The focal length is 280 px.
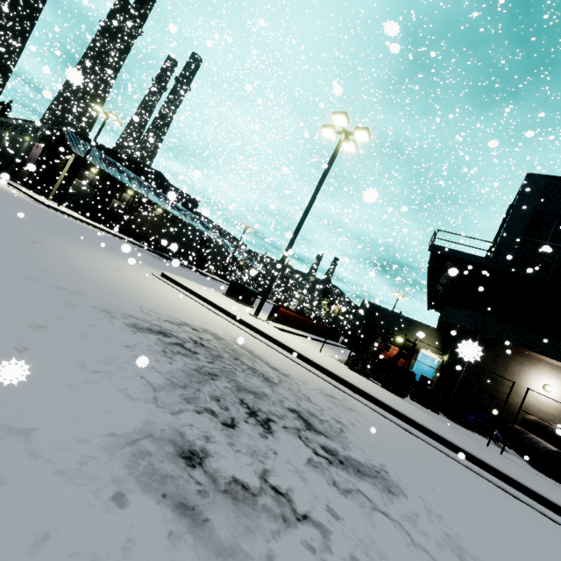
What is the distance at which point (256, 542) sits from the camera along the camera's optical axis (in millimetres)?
1825

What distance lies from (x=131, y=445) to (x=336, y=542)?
5.66ft

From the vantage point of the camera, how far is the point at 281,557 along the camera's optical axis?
1.80 metres

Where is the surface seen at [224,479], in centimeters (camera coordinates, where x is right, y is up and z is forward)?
(-44, -158, 222)

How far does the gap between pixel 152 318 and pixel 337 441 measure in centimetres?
413

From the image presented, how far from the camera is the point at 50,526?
1.36m

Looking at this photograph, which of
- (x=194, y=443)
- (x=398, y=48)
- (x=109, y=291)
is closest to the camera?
(x=194, y=443)

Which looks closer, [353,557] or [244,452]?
[353,557]

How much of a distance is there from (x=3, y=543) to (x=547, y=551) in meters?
6.08

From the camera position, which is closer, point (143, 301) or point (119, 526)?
point (119, 526)

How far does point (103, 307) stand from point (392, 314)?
25.4 m

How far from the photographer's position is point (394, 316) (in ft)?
85.6

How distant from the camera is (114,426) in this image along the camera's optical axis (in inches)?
87.5

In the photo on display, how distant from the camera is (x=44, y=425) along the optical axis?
1906 millimetres

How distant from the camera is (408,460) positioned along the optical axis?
4727 mm

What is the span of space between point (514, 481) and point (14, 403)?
860 cm

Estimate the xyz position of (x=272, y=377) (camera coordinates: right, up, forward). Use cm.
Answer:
(-17, -197, 571)

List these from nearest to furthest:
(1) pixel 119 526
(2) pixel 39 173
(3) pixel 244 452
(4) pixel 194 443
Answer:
(1) pixel 119 526
(4) pixel 194 443
(3) pixel 244 452
(2) pixel 39 173

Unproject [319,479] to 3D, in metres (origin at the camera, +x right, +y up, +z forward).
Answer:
(0.40, -2.04, 2.88)

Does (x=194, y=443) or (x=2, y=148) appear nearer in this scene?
(x=194, y=443)

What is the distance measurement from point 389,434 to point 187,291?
356 inches

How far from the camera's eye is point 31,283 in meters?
4.45

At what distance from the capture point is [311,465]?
3.08 m
